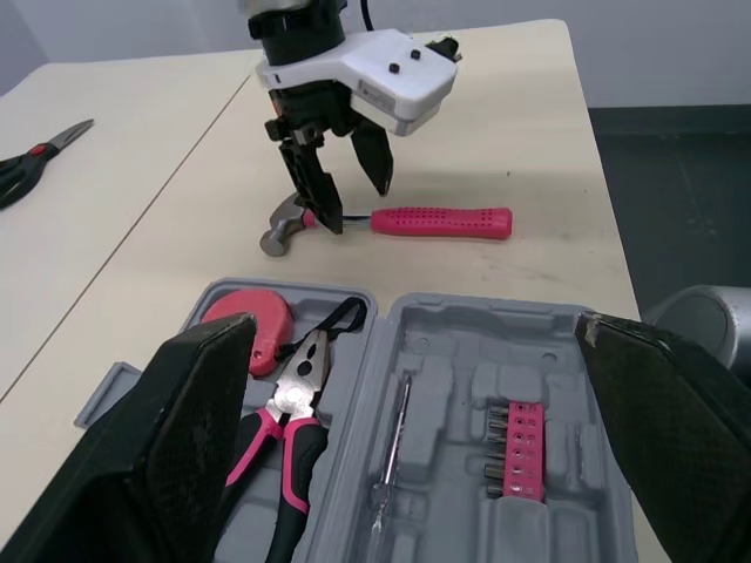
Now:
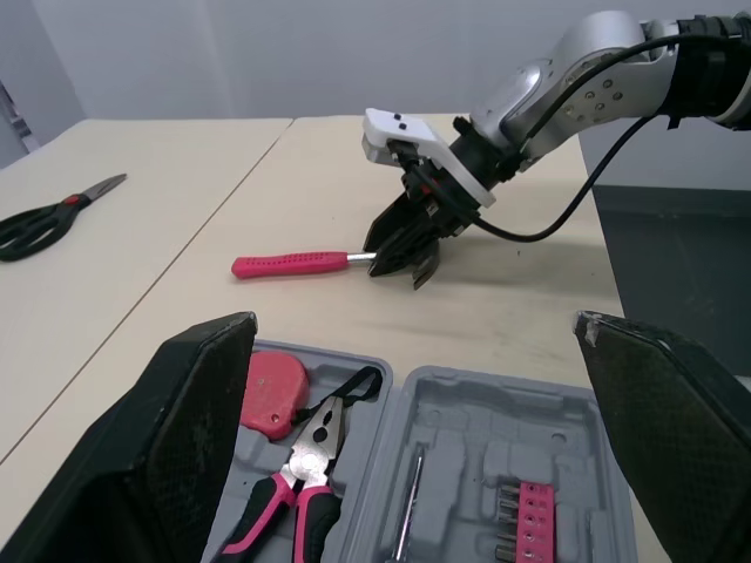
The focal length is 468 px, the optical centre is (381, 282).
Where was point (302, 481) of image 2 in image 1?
[287, 414]
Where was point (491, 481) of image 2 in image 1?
[479, 403]
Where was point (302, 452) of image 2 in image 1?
[286, 386]
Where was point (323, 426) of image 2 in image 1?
[307, 359]
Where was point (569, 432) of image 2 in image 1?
[560, 350]
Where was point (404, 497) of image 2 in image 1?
[391, 424]
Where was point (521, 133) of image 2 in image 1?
moved
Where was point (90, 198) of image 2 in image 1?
[58, 147]
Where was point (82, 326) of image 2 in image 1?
[59, 278]
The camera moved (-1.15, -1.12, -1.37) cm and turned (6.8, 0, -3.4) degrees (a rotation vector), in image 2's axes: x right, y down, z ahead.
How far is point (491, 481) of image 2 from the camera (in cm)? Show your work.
Same point in image 1: (479, 403)
Lens distortion: small
Without the rotation = (479, 403) rotated by (-6.8, 0, 3.4) degrees = (474, 470)
Shift in x = 474 - 491 = -17 px
Pixels from centre = 474 - 381 = 93 px
Depth = (focal length * move right - pixels from centre * move ahead) / shift = (468 * (-1.15) - 93 * (-1.37)) / (-17) = (-538.2 - (-127.41)) / (-17) = -410.79 / (-17) = 24.2 cm
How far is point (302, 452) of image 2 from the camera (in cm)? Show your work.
Same point in image 1: (286, 386)
Lens distortion: small
Without the rotation = (286, 386) rotated by (-6.8, 0, 3.4) degrees = (275, 440)
Shift in x = 275 - 302 = -27 px
Pixels from centre = 275 - 381 = -106 px
Depth = (focal length * move right - pixels from centre * move ahead) / shift = (468 * (-1.15) - (-106) * (-1.37)) / (-27) = (-538.2 - 145.22) / (-27) = -683.42 / (-27) = 25.3 cm
